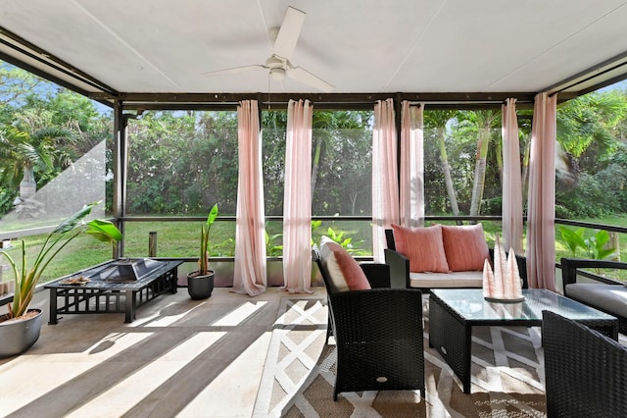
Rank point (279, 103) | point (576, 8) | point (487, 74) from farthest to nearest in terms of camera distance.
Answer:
point (279, 103), point (487, 74), point (576, 8)

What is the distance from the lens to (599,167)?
482 centimetres

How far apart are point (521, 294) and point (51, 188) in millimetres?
4444

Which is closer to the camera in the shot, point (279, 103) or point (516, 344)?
point (516, 344)

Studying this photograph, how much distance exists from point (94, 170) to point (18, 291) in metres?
1.96

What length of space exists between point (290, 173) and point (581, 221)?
12.1 feet

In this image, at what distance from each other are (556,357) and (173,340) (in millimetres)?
2568

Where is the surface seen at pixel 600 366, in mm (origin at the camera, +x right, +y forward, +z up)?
(875, 984, -480)

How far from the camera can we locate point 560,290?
397 centimetres

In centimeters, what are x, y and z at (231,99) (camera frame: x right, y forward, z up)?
(-106, 418, 142)

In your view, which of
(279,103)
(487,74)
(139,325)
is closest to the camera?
(139,325)

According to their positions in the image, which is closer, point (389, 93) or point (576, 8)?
point (576, 8)

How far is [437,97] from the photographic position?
13.7 feet

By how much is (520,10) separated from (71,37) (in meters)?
3.56

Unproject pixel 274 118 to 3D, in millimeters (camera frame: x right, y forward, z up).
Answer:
(-532, 4430, 1246)

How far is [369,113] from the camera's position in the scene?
4395 millimetres

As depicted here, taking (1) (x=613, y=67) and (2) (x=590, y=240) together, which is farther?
(2) (x=590, y=240)

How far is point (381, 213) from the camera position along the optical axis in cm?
410

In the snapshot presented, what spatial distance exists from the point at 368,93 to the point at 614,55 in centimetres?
242

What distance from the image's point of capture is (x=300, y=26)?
2.18 meters

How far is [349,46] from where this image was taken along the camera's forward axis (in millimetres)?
2871

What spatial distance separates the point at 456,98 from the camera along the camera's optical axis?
4176mm

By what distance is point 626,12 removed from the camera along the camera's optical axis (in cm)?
235
